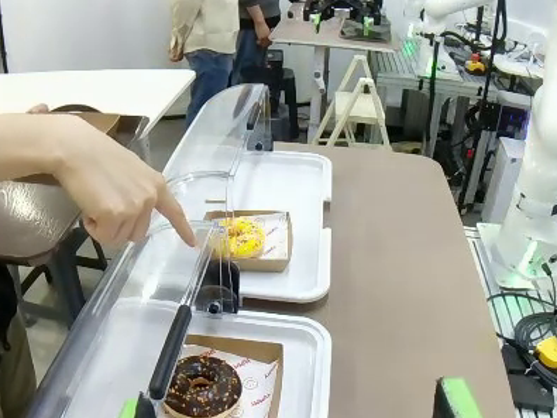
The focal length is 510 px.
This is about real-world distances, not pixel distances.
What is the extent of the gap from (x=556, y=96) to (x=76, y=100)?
1252 millimetres

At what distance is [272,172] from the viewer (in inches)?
40.29

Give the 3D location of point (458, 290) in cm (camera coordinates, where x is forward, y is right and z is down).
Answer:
(75.7, 28.2, 12.2)

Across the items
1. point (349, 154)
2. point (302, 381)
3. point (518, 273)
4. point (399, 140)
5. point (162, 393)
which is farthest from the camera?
point (399, 140)

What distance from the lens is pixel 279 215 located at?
33.53 inches

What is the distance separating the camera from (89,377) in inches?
22.37

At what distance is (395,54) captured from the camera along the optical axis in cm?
245.1

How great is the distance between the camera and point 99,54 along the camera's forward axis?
2.800 metres

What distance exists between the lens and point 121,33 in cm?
286.4

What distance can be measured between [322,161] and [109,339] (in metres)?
0.585

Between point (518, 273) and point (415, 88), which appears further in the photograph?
point (415, 88)

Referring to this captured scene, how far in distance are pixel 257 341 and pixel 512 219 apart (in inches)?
26.60

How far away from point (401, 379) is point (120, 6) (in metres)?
2.796

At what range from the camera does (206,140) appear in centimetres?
74.7

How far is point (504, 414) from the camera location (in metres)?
0.560

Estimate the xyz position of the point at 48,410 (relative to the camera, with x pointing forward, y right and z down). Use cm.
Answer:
(49.5, -25.4, 22.0)

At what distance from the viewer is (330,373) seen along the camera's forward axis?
2.009 ft

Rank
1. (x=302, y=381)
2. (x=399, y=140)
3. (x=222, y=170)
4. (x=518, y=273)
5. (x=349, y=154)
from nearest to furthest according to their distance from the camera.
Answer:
1. (x=302, y=381)
2. (x=222, y=170)
3. (x=518, y=273)
4. (x=349, y=154)
5. (x=399, y=140)

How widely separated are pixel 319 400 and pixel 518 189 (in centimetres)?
68.2

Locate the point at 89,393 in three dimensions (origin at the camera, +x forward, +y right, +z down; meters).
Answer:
(0.549, -0.223, 0.216)

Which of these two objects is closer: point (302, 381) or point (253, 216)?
point (302, 381)

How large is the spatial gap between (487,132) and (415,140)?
609 mm

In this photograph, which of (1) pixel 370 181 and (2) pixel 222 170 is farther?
(1) pixel 370 181
